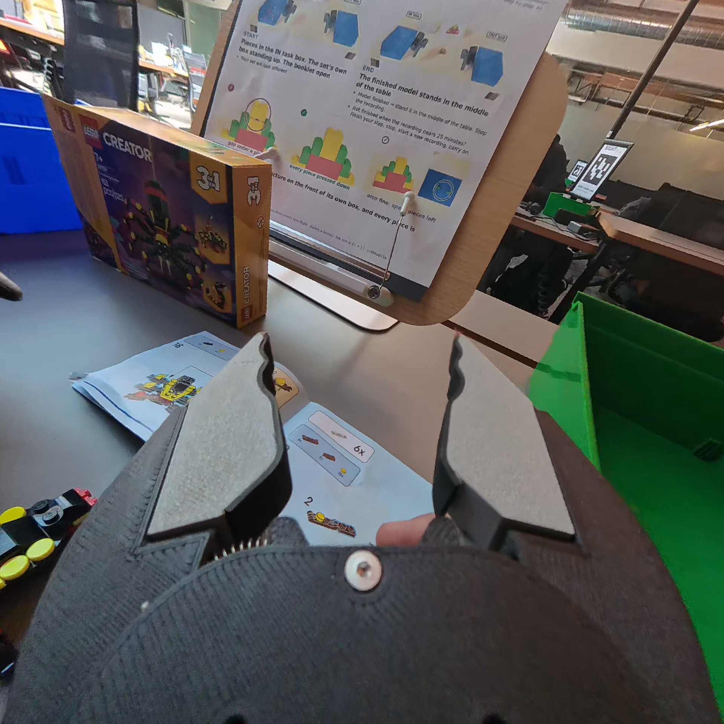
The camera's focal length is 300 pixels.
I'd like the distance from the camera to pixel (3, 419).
182 mm

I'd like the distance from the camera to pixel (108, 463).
177 mm

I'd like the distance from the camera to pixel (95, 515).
61 mm

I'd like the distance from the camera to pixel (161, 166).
232 mm

